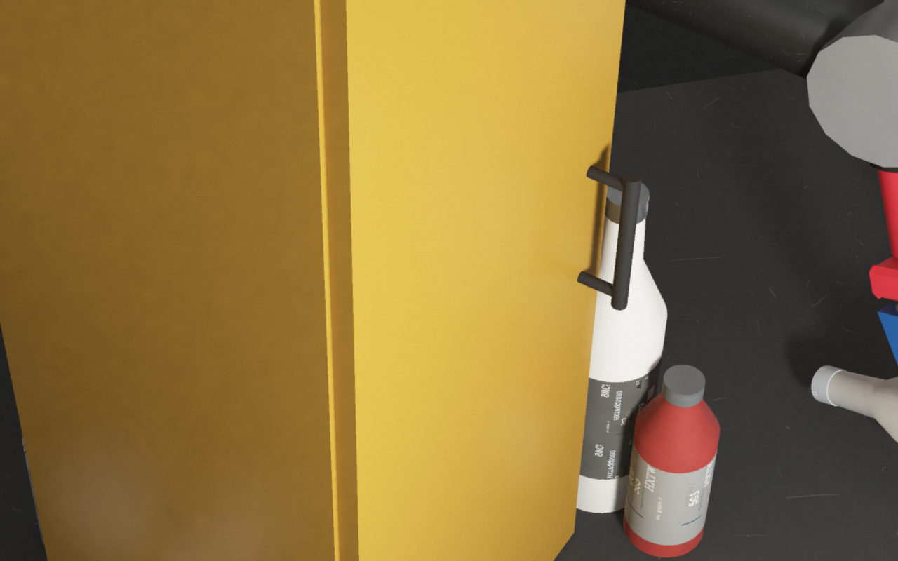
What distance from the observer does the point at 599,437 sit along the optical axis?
150.2 cm

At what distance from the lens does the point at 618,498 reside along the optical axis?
5.100 ft

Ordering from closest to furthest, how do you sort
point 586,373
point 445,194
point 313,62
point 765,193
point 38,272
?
point 313,62 < point 445,194 < point 38,272 < point 586,373 < point 765,193

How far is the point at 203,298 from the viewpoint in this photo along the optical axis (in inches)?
42.63

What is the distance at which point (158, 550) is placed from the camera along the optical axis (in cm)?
128.6

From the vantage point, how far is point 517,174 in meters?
1.148

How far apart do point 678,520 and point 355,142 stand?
25.29 inches

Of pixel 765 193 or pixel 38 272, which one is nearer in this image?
pixel 38 272

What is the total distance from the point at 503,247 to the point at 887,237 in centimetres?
71.8

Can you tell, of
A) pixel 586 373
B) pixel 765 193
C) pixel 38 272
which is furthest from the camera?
pixel 765 193

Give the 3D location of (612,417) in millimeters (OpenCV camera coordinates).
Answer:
(121, 102, 1485)

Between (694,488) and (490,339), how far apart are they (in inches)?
12.94

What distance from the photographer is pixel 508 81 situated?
1085 mm

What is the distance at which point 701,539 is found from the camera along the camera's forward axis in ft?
5.072

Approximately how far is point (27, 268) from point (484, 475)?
1.087 feet

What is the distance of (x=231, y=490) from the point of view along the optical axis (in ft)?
3.905

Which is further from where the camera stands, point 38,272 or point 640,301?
point 640,301

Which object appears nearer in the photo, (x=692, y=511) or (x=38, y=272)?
(x=38, y=272)

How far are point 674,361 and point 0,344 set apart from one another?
56.6 centimetres

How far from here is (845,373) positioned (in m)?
1.600

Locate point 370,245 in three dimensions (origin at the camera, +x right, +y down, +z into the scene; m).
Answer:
(-0.040, -0.018, 1.010)

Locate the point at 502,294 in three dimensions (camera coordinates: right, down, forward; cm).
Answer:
(3.2, 0.8, 120.4)

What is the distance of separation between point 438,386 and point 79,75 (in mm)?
288
